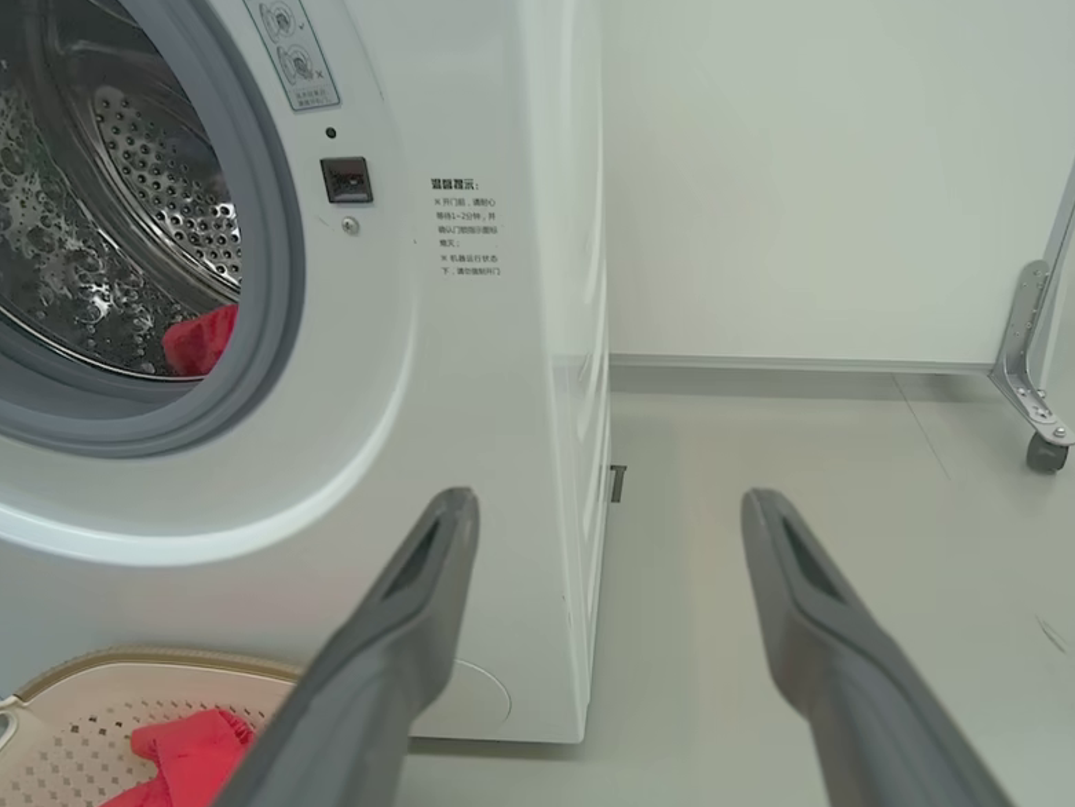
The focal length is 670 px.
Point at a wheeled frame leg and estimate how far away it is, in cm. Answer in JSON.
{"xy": [1057, 438], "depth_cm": 84.9}
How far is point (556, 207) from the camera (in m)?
0.36
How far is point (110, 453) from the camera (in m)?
0.43
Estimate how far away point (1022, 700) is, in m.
0.60
